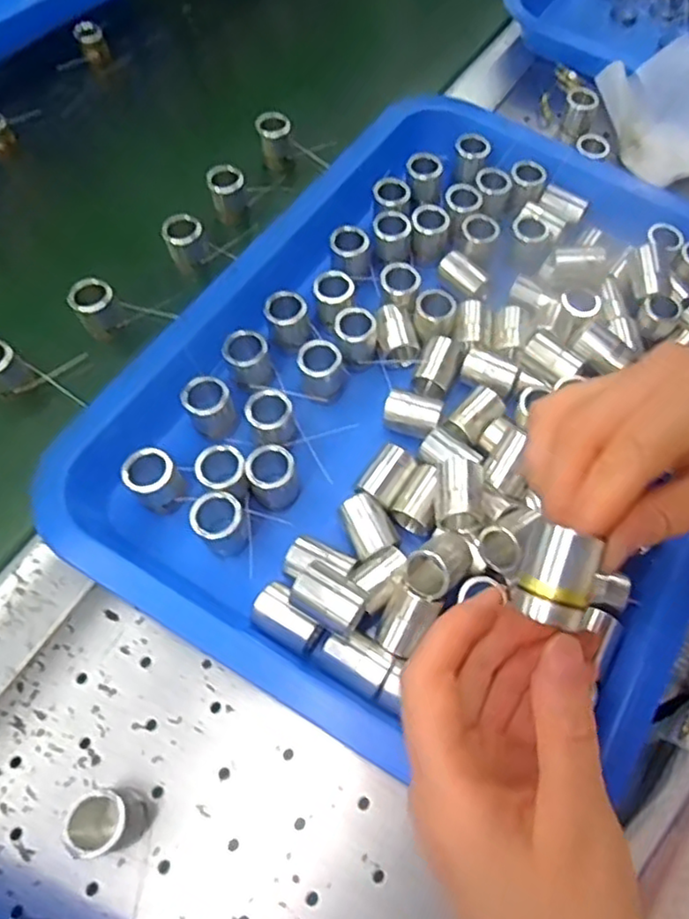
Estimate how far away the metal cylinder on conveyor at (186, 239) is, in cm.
40.2
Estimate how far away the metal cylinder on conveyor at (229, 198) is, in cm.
42.3
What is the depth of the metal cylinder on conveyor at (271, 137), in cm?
45.0
